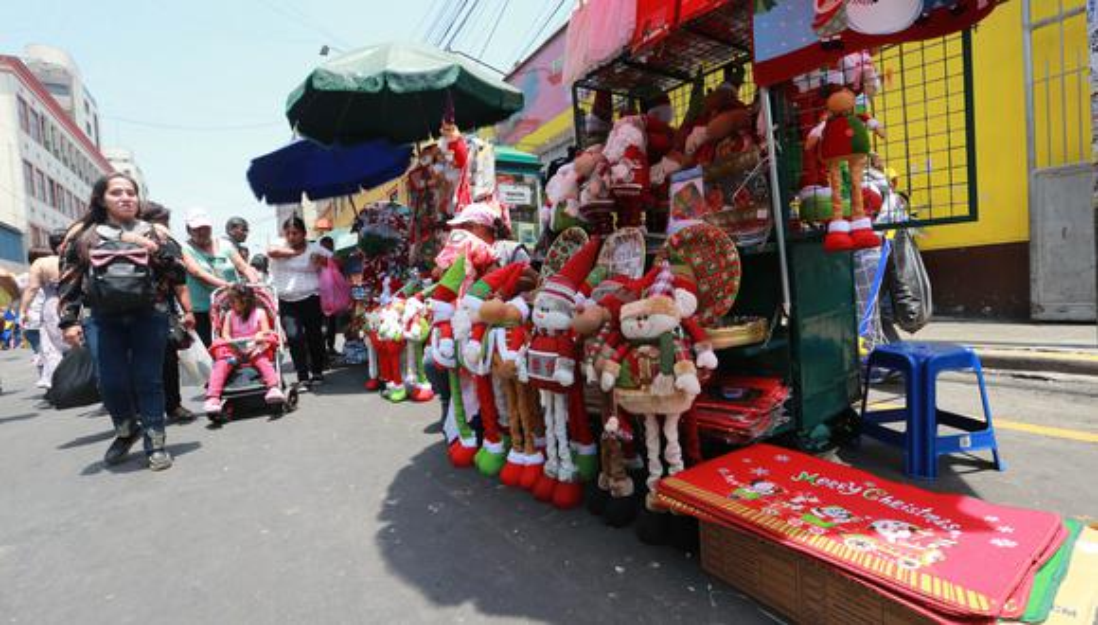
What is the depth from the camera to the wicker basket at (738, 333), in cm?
223.4
